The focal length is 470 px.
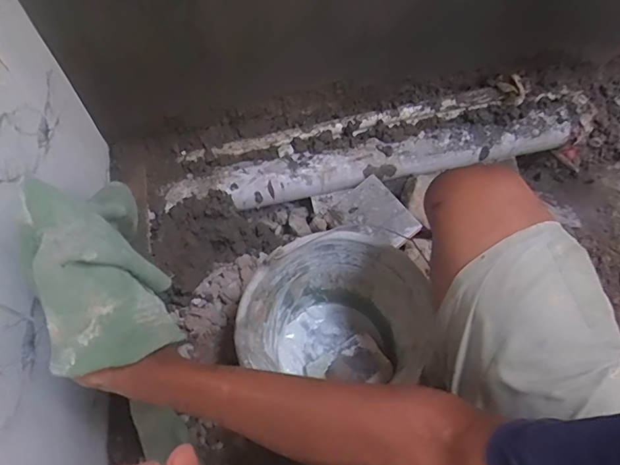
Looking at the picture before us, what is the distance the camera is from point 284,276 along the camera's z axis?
2.164 ft

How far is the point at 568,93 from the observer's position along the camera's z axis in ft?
2.965

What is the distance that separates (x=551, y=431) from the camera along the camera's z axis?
29.8 centimetres

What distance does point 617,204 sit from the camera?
87.5cm

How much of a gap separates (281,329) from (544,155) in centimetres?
64.2

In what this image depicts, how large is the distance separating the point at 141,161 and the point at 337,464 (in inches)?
24.38

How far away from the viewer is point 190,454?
0.822ft

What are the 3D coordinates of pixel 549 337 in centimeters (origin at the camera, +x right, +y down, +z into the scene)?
(21.0, 9.2, 41.3)

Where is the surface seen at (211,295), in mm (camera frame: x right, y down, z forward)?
(-155, 99, 741)

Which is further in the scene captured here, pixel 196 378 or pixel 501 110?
pixel 501 110

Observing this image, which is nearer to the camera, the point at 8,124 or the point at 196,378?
the point at 196,378

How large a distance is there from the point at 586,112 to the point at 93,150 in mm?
892

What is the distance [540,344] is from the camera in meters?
0.414

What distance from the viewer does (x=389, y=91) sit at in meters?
0.840

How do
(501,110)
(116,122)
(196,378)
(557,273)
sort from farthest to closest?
(501,110), (116,122), (557,273), (196,378)

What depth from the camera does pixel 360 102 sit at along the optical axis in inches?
33.61

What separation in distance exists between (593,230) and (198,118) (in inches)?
28.38

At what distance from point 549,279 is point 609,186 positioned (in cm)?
61.2

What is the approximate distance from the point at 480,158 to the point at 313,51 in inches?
14.55

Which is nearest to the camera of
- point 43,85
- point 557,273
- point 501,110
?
point 557,273

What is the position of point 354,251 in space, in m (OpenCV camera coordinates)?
(0.063, 0.028, 0.669)

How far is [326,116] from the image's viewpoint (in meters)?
0.844

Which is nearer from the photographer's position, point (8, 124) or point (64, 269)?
point (64, 269)
